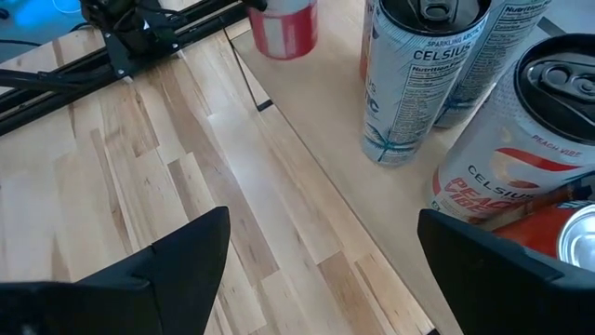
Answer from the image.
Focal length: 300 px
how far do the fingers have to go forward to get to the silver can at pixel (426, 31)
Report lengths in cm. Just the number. 6.1
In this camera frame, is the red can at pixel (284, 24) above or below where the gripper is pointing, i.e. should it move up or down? up
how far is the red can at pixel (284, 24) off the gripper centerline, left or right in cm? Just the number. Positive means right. -2.8
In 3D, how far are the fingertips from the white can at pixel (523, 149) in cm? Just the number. 9.3
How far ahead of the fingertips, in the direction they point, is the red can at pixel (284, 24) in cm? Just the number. 19.4
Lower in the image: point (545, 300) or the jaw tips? point (545, 300)
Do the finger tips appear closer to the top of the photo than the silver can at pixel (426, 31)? no
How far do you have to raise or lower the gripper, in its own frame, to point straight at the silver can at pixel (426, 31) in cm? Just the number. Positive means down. -6.6
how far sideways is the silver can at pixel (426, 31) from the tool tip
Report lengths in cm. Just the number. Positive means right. +4.8
